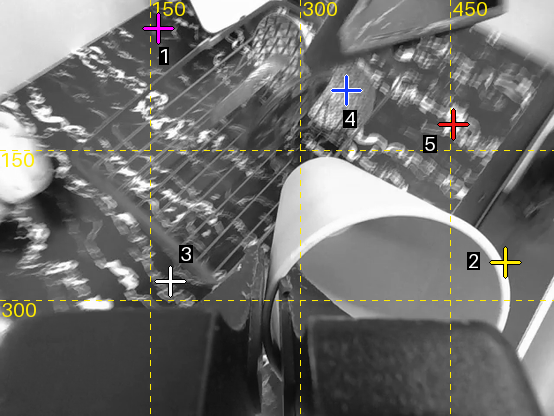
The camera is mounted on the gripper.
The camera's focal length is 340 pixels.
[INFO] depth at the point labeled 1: 65.8cm
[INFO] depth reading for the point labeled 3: 46.2cm
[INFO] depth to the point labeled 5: 59.0cm
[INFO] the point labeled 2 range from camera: 48.8cm
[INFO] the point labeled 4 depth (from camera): 51.8cm
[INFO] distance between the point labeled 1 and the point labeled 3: 50.4cm
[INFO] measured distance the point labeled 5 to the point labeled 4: 21.8cm
